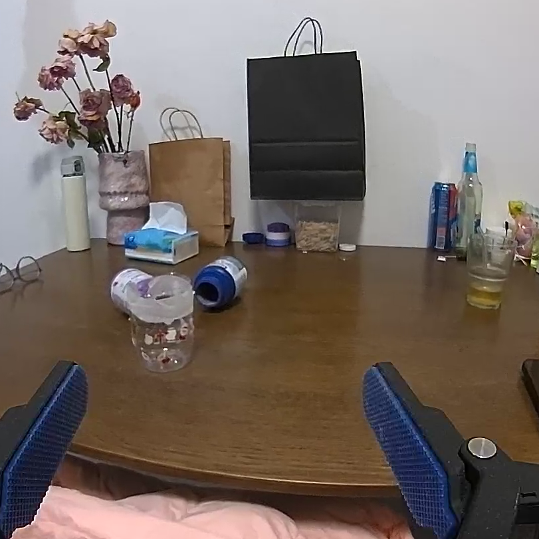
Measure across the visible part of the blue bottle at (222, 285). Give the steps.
True size ≈ 6.5 cm
Edges: (209, 264), (233, 303)
Apparent size = √((233 - 209)² + (303 - 264)²) = 46 px
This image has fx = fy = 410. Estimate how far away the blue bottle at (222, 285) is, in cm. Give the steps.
Distance = focal length × true size / apparent size = 410 × 6.5 / 46 = 57.9 cm
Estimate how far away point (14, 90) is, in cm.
112.3
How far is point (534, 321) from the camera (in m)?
0.47
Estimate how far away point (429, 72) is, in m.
0.84
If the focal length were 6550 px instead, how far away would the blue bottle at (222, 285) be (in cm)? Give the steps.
Distance = focal length × true size / apparent size = 6550 × 6.5 / 46 = 925.5 cm
